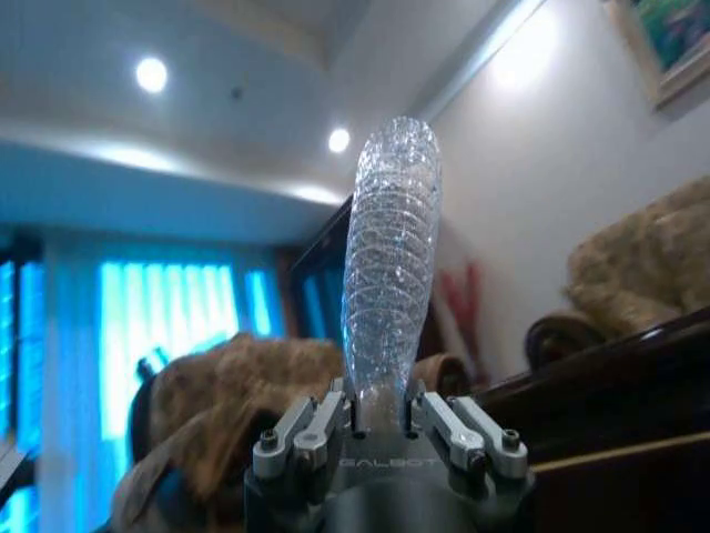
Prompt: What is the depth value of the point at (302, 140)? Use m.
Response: Somewhere near 3.32 m.

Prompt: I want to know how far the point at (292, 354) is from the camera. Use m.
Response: Looks like 1.83 m.

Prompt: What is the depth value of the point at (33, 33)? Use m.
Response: I'd say 2.03 m.

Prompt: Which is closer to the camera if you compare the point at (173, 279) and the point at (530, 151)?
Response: The point at (530, 151) is the nearer one.

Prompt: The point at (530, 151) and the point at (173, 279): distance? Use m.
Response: About 3.26 m, straight-line.

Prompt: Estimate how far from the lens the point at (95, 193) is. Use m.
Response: Approximately 2.79 m.

